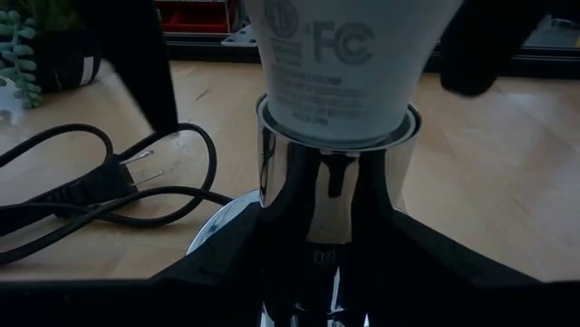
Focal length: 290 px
> Checking: how far is point (240, 40) from my camera right now?
~39.1 cm.
> What's the distance from my viewpoint to point (85, 247)?
~14.1 cm.
> how far away is point (511, 202) from point (26, 106)
~39.5 cm.
> What distance is point (552, 167) from the camera at?
~19.1 cm.
> Hey, which is nearer the camera, point (198, 39) or point (26, 106)?
Point (26, 106).
> Judge whether point (106, 268) lies more than 18 cm away from the camera.
No.
